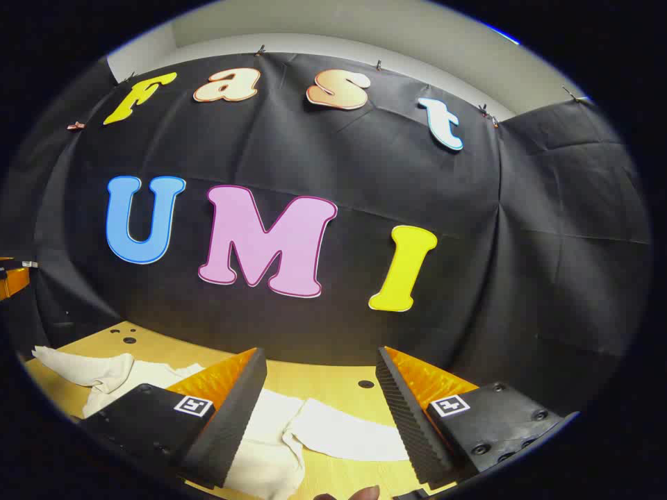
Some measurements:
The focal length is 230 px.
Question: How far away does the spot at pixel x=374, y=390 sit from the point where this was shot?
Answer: ~56.1 centimeters

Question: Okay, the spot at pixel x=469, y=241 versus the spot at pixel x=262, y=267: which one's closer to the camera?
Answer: the spot at pixel x=262, y=267

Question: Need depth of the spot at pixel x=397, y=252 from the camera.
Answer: ~66.1 centimeters

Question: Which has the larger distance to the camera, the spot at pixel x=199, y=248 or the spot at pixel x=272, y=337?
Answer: the spot at pixel x=272, y=337

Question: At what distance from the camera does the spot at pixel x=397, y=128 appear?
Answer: ~61.6 centimeters

